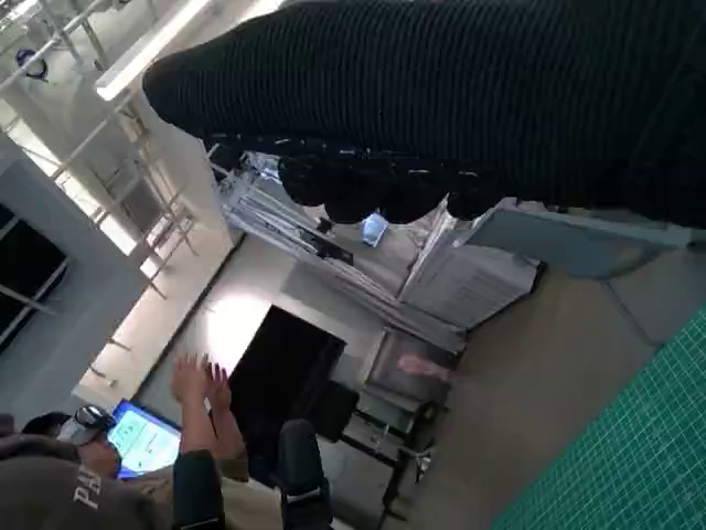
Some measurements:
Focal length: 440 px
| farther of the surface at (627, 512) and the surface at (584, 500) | The surface at (584, 500). |
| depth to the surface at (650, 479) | 36 centimetres. |
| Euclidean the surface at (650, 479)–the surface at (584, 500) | 8 centimetres. |
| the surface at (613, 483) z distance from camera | 40 centimetres. |
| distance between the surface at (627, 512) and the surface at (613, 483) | 3 centimetres. |
